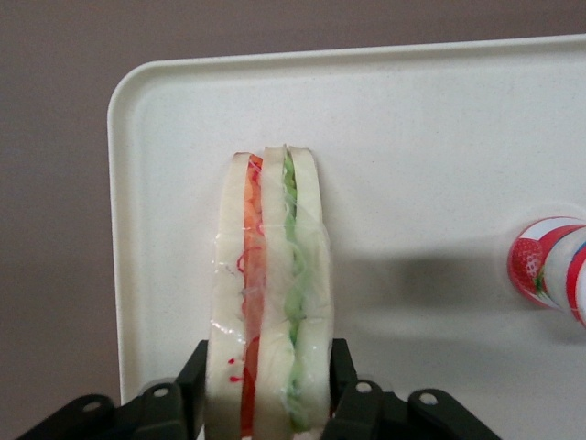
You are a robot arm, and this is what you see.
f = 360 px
Input: I need to know whether the small red-and-white cup is less than 31 cm from the hand's fingertips.
Output: yep
Input: Find: distance between gripper tips and the sandwich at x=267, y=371. Give it in centimetres. Digits only.
Output: 4.8
